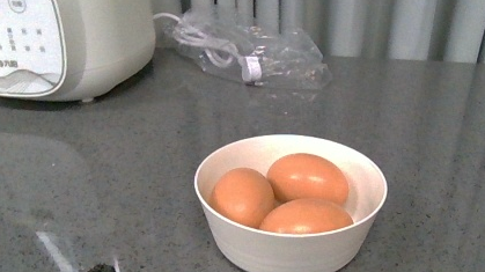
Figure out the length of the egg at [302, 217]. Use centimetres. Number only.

4.7

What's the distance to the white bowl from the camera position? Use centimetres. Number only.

25.1

